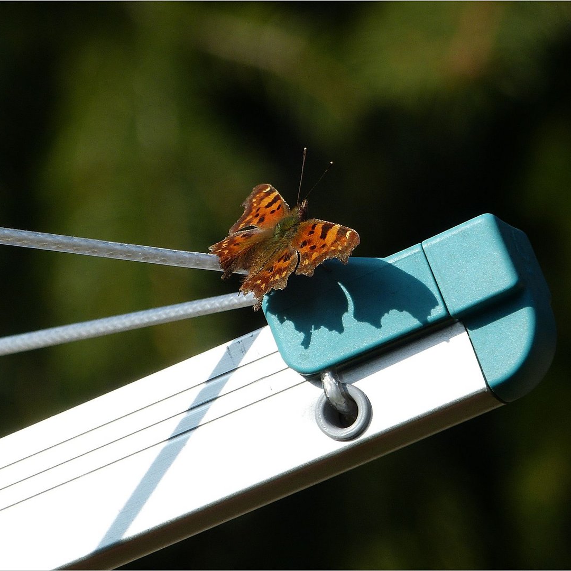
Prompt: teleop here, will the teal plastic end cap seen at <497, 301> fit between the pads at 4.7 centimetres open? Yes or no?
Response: Yes

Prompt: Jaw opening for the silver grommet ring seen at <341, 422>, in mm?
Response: 15 millimetres

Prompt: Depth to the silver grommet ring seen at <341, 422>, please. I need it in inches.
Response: 12.5 inches

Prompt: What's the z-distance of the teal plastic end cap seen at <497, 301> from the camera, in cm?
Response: 30.6 centimetres

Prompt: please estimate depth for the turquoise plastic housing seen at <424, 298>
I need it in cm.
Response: 30.8 centimetres

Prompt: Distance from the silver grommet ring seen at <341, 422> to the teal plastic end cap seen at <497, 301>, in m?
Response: 0.055 metres

